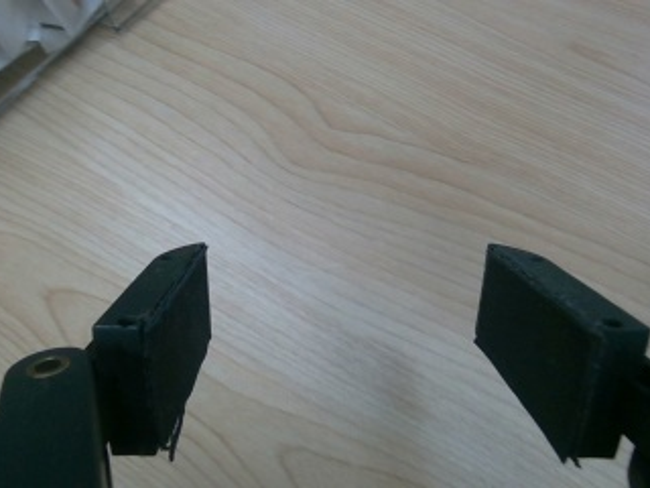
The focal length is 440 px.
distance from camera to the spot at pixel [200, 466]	0.132 m.
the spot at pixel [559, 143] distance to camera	0.191 m.
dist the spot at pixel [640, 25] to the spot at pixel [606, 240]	0.132 m.
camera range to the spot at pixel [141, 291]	0.076 m.
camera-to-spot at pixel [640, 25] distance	0.226 m.
